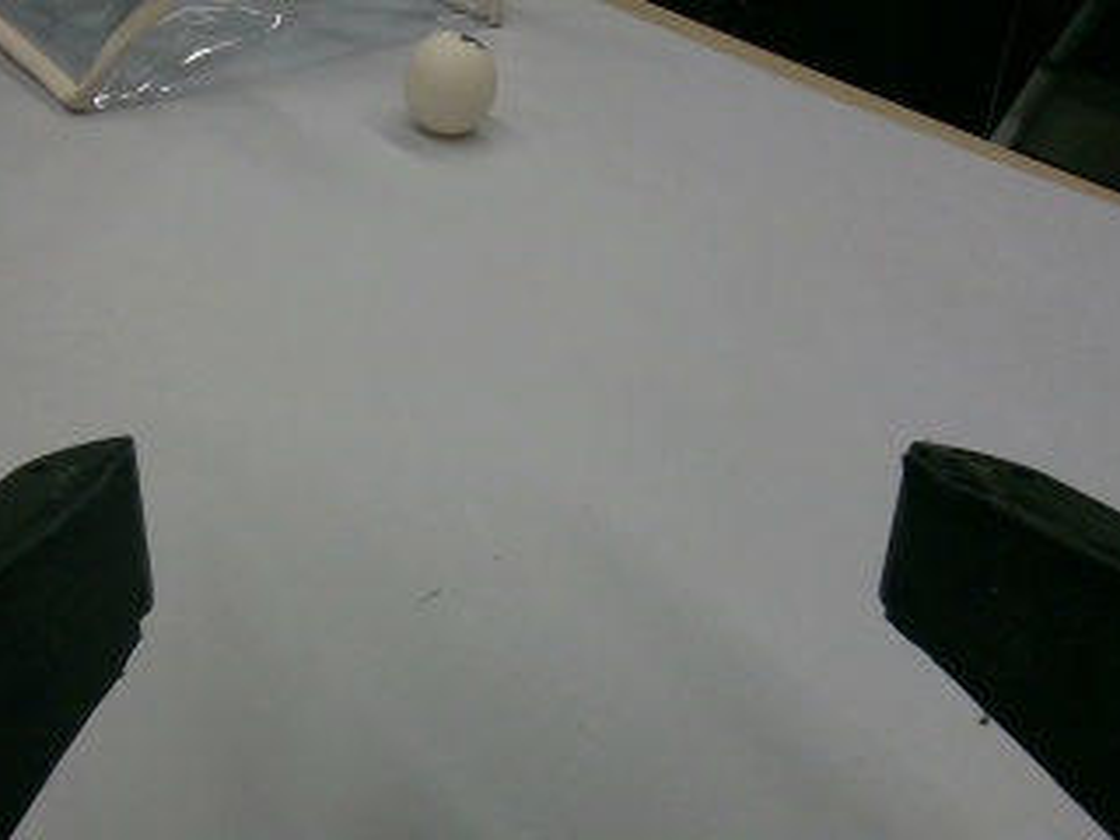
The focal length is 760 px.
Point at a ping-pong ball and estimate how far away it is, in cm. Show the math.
Position in the image: (449, 71)
Opposite edges: (404, 84), (495, 84)
Size in the image = 495 - 404 = 91 px
Actual size: about 3.7 cm
Distance from the camera = focal length * actual size / size in the image = 760 * 3.7 / 91 = 30.9 cm
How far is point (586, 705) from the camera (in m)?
0.16
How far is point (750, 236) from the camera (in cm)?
29.6
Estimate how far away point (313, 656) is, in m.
0.16
